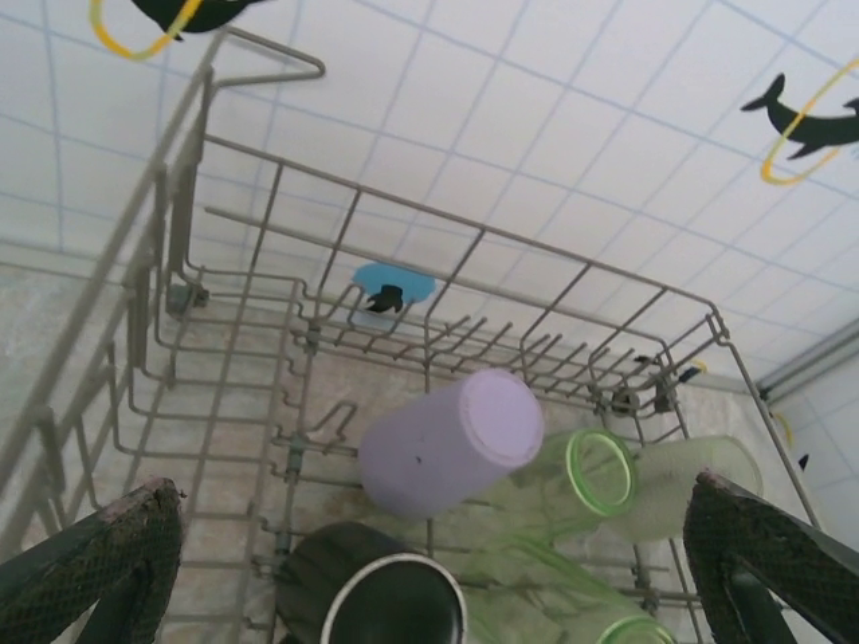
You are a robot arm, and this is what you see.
the depth move for the dish rack @ [183, 372] to reach the black mug, relative to the camera, is closer
If the robot picked up the black mug, it would carry it to the dish rack @ [183, 372] by moving it to the left in the frame.
Gripper direction (vertical, image) to get away from the black mug: up.
In image terms, the vertical direction the black mug must move to reach the dish rack @ [183, 372] is up.
